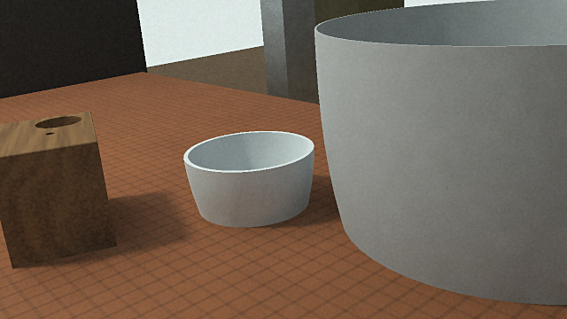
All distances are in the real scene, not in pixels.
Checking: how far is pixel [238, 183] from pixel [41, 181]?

~107 millimetres

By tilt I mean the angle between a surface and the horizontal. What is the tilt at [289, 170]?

~87 degrees

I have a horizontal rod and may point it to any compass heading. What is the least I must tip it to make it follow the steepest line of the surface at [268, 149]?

~84 degrees

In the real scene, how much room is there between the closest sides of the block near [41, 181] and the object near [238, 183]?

~49 millimetres

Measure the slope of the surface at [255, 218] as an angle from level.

~78 degrees

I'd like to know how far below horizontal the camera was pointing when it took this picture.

~19 degrees

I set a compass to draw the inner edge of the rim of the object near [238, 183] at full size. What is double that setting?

~78 millimetres

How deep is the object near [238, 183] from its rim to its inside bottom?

~34 millimetres

